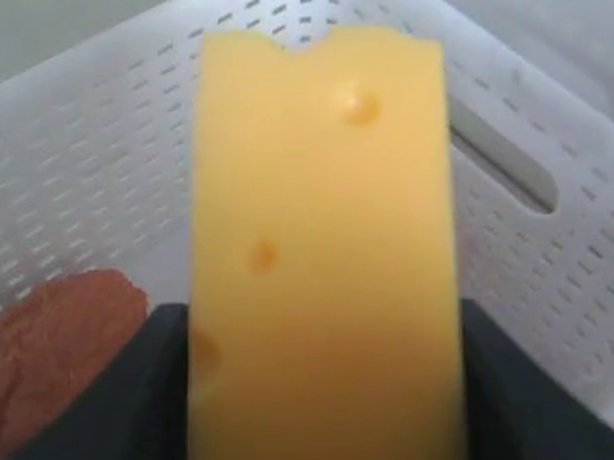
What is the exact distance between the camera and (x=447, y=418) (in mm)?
94

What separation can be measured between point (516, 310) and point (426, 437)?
0.17 meters

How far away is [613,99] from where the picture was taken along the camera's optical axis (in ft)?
0.77

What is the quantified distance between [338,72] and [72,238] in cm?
16.5

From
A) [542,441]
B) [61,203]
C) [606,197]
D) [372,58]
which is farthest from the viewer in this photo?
[61,203]

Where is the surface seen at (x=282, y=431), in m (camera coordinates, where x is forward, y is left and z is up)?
(0.093, 0.003, -0.022)

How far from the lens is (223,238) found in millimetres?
98

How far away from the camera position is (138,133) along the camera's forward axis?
23.2 centimetres

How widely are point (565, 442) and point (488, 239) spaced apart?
0.556 ft

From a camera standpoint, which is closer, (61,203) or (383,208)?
(383,208)

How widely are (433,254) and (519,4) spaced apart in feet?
0.55

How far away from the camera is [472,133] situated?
9.93 inches

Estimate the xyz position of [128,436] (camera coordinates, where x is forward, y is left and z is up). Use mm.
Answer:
(84, 18, -20)

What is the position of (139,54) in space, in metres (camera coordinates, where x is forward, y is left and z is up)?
(0.212, 0.045, 0.047)

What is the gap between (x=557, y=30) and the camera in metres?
0.23

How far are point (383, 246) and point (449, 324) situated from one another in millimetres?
12

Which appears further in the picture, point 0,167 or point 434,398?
point 0,167

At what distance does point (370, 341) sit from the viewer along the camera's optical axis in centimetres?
9.5

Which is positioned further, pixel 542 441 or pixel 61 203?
pixel 61 203

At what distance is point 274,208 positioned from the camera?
98 mm

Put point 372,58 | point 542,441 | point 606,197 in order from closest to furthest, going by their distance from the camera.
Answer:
point 542,441 → point 372,58 → point 606,197

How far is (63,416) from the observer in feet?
0.29
